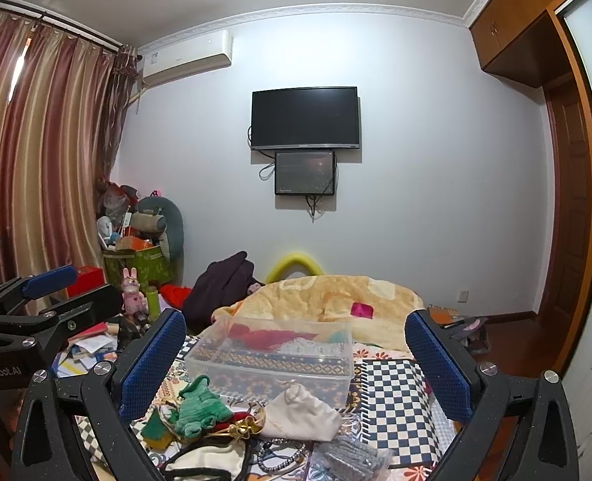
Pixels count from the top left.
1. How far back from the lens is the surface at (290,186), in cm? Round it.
That's 170 cm.
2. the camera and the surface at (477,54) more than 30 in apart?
Yep
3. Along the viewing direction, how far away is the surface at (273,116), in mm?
1642 mm, roughly.
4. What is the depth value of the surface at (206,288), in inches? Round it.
That's 43 in.
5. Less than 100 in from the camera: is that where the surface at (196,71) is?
Yep
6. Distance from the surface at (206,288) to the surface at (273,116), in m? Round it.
Roughly 1.22 m in a straight line.
